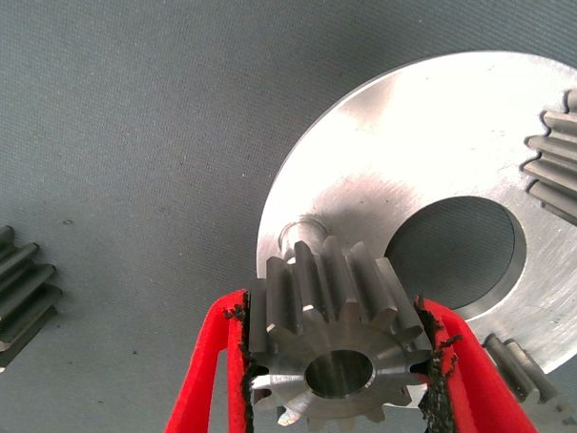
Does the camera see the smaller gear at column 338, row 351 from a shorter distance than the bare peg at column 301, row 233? yes
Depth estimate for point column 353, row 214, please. About 12 centimeters from the camera.
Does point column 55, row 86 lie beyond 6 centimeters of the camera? yes
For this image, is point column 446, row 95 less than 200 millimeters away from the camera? yes
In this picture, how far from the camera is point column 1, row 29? 11 centimeters.
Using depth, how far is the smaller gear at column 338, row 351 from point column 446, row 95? ~8 centimeters
